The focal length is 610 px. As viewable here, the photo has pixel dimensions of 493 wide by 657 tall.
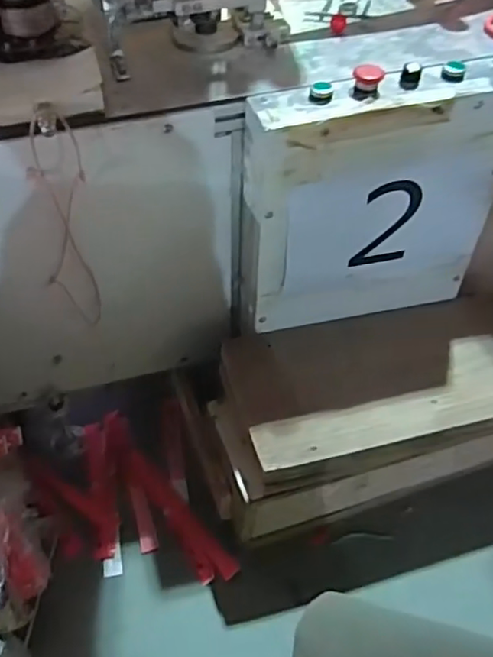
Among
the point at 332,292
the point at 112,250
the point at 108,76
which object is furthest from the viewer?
the point at 332,292

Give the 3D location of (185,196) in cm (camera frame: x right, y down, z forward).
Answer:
(-8.9, -18.7, 84.6)

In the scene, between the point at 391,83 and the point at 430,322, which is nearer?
the point at 391,83

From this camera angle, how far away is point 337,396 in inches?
37.78

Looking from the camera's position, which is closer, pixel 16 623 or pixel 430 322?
pixel 16 623

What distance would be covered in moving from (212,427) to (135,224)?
1.122 ft

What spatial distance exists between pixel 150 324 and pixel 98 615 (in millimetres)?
465

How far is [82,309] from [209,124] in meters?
0.331

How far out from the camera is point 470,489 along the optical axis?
42.33 inches

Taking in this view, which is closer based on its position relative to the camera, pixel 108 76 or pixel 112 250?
pixel 108 76

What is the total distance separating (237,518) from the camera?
0.956 m

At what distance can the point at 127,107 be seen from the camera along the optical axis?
0.741 meters

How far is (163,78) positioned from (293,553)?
2.437ft

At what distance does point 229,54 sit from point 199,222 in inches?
9.33

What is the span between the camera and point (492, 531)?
3.485ft

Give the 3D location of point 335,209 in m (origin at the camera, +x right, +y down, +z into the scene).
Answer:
(0.117, -0.164, 0.843)

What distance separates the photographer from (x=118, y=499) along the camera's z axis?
1042mm

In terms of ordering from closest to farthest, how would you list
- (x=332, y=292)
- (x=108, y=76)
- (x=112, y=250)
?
(x=108, y=76) < (x=112, y=250) < (x=332, y=292)

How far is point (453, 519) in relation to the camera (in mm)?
1053

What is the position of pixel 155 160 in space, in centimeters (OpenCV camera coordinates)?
(-12.2, -22.2, 78.2)

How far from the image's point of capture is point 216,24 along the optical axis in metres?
0.857

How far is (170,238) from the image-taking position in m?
0.894

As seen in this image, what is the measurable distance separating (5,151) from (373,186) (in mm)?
476
